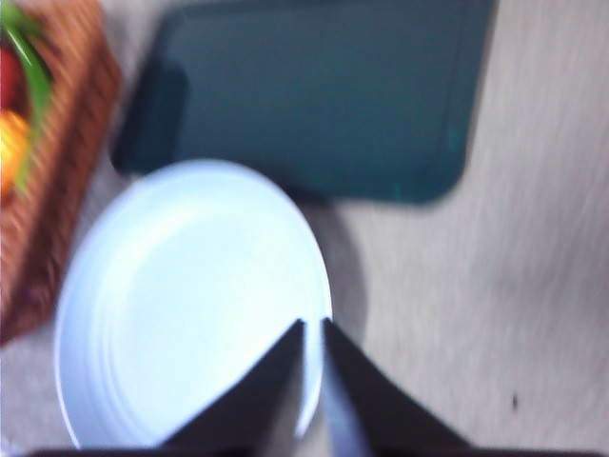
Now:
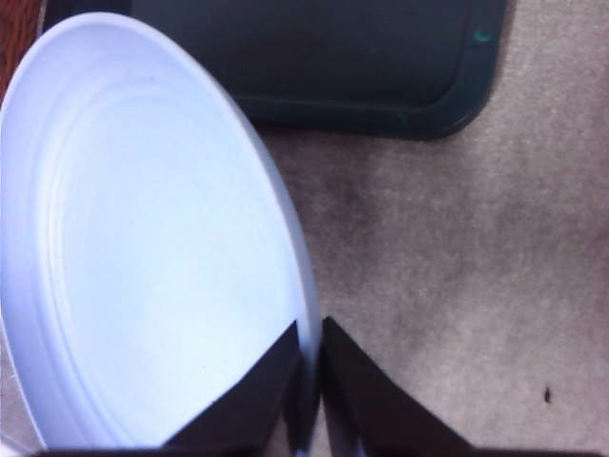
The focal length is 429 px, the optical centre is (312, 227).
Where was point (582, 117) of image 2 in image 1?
[526, 196]
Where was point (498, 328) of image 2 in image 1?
[474, 351]
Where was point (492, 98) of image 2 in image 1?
[463, 182]
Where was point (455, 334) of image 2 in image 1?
[442, 356]
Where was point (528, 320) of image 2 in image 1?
[496, 343]
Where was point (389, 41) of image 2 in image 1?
[390, 142]
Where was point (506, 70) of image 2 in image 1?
[472, 164]
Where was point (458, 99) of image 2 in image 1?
[439, 182]
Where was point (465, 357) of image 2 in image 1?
[451, 374]
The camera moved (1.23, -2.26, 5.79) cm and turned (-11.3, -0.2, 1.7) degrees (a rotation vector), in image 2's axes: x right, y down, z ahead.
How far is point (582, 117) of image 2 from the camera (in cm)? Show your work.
Same point in image 1: (526, 196)
Lens distortion: small
Without the rotation = (526, 196) rotated by (11.3, 0.2, -1.7) degrees = (533, 102)
Shift in x = 533 − 582 = -49 px
Pixels from centre = 533 − 312 = 221 px
Depth = (focal length × move right − pixels from centre × move ahead) / shift = (429 × 1.23 − 221 × 5.79) / (-49) = (527.67 − 1279.59) / (-49) = -751.92 / (-49) = 15.3 cm
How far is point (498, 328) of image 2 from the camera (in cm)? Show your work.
Same point in image 1: (474, 351)
Lens distortion: small
Without the rotation = (474, 351) rotated by (11.3, 0.2, -1.7) degrees = (472, 259)
Shift in y = 259 − 328 = -69 px
Pixels from centre = 259 − 227 = 32 px
Depth = (focal length × move down − pixels from centre × move ahead) / shift = (429 × (-2.26) − 32 × 5.79) / (-69) = (-969.54 − 185.28) / (-69) = -1154.82 / (-69) = 16.7 cm
